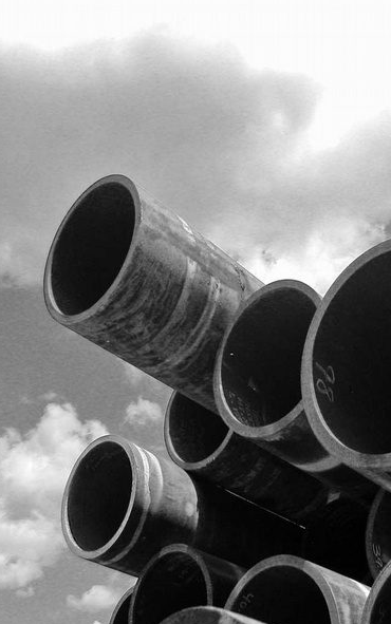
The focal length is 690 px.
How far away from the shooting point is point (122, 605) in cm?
517

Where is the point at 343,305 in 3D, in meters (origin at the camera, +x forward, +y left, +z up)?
(3.25, -0.70, 0.03)

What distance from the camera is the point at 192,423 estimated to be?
5264mm

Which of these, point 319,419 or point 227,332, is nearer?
point 319,419

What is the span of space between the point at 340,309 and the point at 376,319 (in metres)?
0.35

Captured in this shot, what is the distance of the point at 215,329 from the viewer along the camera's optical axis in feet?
13.7

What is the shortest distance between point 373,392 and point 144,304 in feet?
4.39

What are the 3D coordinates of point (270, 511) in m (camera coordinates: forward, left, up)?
(5.08, -0.55, -1.47)

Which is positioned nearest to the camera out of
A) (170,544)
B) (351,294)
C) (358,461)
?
(358,461)

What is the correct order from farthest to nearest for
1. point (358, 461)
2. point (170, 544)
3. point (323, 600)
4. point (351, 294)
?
point (170, 544) → point (323, 600) → point (351, 294) → point (358, 461)

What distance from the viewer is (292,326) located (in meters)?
4.25

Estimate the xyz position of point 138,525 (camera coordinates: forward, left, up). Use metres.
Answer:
(4.62, 0.38, -1.42)

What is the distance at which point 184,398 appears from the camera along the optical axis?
536 centimetres

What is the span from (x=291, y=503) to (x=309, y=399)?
2.16 m

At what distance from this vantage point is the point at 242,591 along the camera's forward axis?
3775mm

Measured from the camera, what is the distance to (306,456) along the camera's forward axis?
3.88 m

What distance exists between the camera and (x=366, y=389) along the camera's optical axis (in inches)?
141

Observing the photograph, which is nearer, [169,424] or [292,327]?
[292,327]

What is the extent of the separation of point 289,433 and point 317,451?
0.93 feet

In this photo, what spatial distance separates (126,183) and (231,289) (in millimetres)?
933

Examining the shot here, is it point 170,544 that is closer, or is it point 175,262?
point 175,262

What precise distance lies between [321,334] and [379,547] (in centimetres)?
135

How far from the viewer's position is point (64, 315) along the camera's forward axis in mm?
4042
